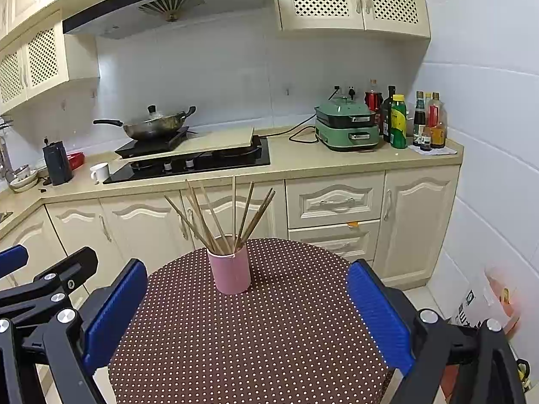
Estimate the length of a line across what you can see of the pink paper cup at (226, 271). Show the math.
Real span ≈ 7.5 cm
Endpoints: (212, 273), (249, 268)
Apparent span = √((249 − 212)² + (273 − 268)²) = 37 px
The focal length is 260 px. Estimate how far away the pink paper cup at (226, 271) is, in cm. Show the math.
Depth = focal length × real span ÷ apparent span = 260 × 7.5 ÷ 37 = 52.7 cm
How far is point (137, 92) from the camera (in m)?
1.37
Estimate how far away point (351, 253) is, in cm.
107.7
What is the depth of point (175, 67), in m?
1.31
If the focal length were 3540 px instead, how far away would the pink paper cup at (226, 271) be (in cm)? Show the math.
Depth = focal length × real span ÷ apparent span = 3540 × 7.5 ÷ 37 = 717.6 cm
